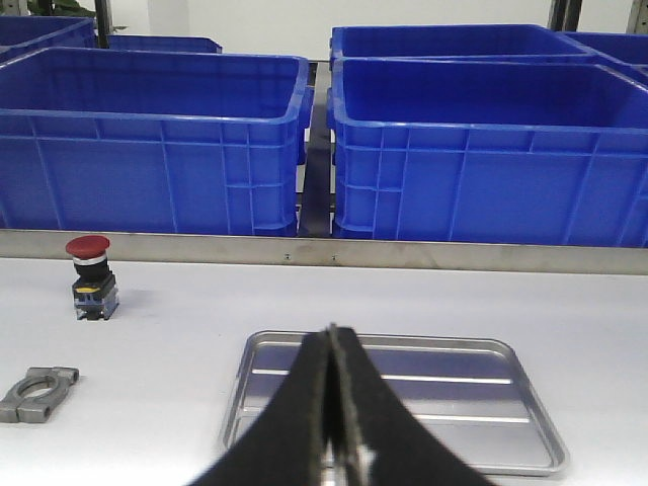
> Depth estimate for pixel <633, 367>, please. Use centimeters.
Estimated at 43.5 centimeters.
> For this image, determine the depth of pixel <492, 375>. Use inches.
Around 16.4 inches.
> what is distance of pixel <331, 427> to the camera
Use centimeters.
Looks like 9.4 centimeters.
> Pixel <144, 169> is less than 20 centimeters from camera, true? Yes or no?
no
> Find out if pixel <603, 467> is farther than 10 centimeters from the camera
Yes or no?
yes
